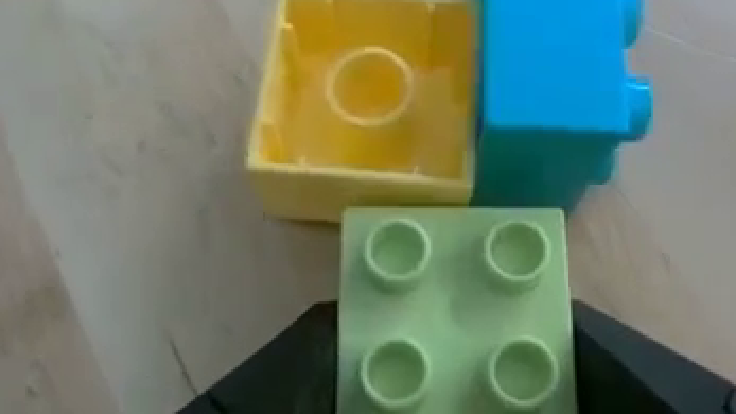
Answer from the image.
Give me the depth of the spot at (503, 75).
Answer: 0.093 m
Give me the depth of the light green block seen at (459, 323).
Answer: 0.093 m
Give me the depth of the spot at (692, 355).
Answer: 0.109 m
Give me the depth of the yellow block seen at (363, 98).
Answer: 0.105 m
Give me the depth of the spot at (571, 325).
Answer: 0.093 m
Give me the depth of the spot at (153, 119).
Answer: 0.127 m
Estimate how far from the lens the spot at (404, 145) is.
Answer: 0.102 m
